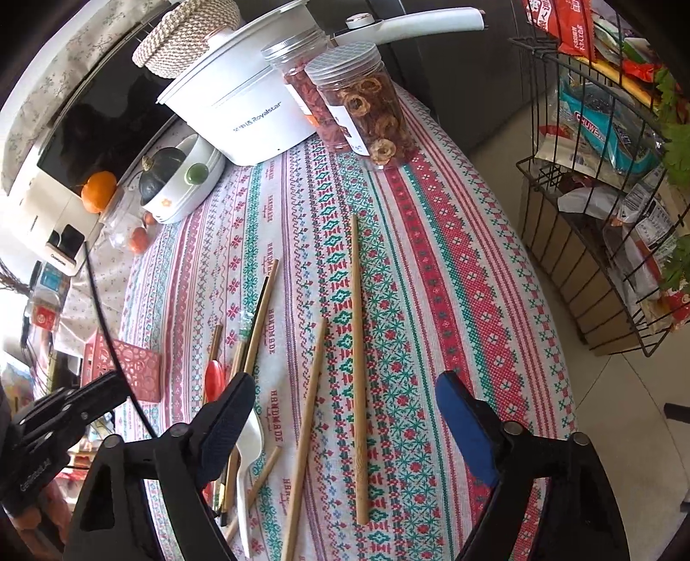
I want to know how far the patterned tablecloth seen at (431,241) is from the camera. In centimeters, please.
18.1 cm
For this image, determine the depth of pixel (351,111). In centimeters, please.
16.5 cm
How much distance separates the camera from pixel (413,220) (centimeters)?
19.4 cm
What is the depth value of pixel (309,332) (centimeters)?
19.8 cm
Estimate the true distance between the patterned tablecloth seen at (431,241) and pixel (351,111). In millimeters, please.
118 mm
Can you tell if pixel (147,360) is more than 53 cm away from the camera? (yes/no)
no
